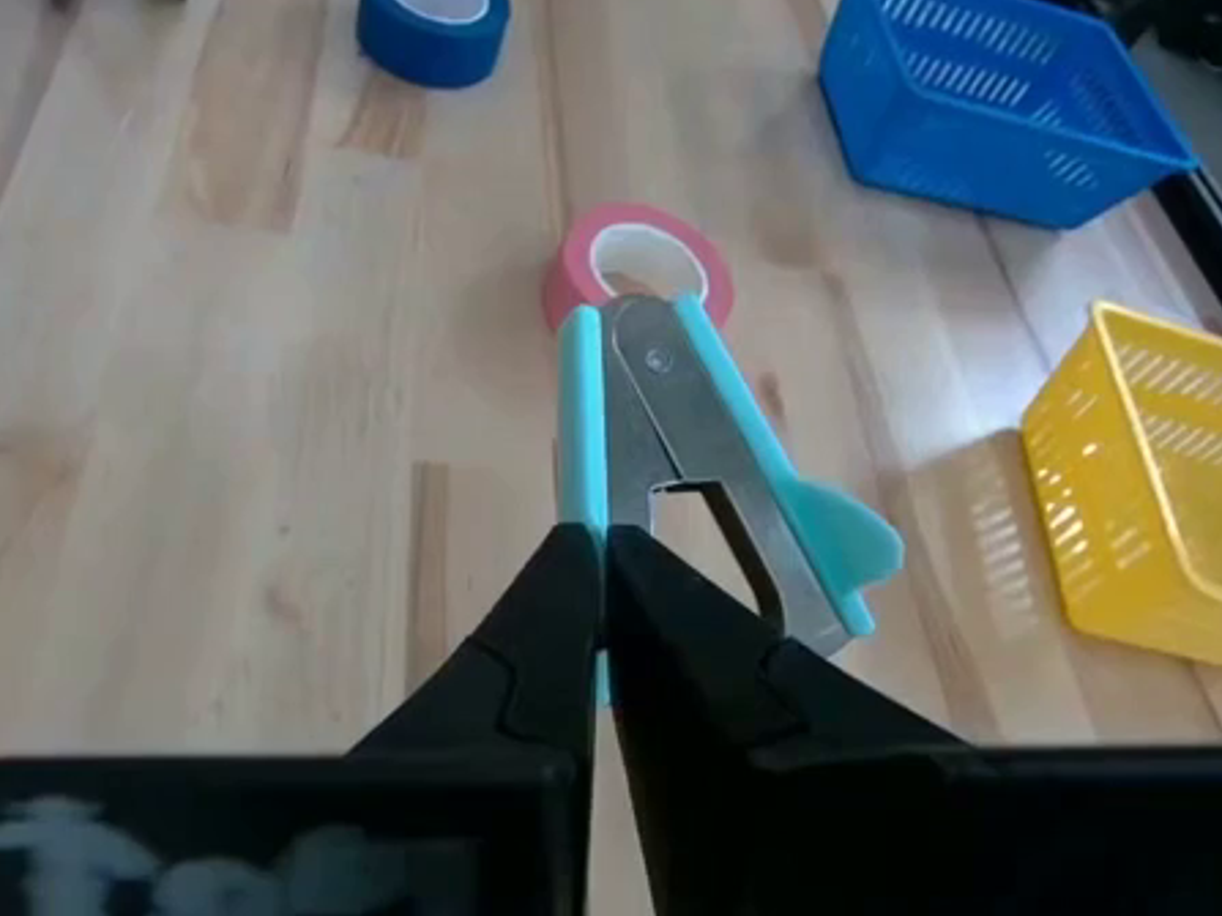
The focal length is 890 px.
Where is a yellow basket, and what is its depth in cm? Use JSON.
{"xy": [1220, 458], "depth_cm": 35.1}
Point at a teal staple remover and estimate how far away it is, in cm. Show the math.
Location: (665, 430)
Endpoints: (560, 330), (834, 649)
Apparent size = √((834 − 560)² + (649 − 330)²) = 421 px
Actual size ≈ 5.9 cm
Depth = focal length × actual size / apparent size = 890 × 5.9 / 421 = 12.5 cm
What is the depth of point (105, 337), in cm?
25.5
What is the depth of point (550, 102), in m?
0.374
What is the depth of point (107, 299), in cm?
26.2
